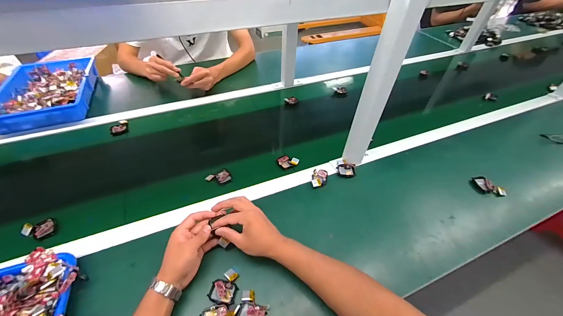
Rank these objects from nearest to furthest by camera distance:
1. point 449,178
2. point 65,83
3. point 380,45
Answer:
point 380,45 → point 449,178 → point 65,83

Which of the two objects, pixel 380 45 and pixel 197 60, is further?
pixel 197 60

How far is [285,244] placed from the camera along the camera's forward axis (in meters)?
0.422

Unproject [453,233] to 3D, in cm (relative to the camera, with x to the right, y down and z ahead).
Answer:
(36.9, 16.2, 50.8)

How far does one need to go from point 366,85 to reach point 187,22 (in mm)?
352

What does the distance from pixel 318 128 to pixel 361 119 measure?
1.461 feet

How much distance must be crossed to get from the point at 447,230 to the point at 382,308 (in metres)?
0.265

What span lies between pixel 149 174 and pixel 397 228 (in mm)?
1222

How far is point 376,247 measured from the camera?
506 millimetres

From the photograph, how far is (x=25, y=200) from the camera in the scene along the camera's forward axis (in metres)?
0.942

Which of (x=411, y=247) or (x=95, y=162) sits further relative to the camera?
(x=95, y=162)

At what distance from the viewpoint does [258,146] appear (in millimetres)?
1372

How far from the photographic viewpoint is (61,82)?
0.811m

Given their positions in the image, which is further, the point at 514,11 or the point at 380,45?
the point at 514,11

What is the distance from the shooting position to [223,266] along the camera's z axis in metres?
0.459

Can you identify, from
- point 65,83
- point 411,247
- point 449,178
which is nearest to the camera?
point 411,247

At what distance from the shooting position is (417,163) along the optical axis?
25.25 inches

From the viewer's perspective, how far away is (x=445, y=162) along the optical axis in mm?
645

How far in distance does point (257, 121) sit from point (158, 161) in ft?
1.909

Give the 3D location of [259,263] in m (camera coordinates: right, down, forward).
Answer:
(-0.043, 0.207, 0.464)

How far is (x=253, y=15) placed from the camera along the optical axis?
0.328 metres

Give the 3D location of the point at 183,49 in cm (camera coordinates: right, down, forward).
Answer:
(-42.3, -47.0, 102.2)

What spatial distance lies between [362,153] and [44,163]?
1206 mm
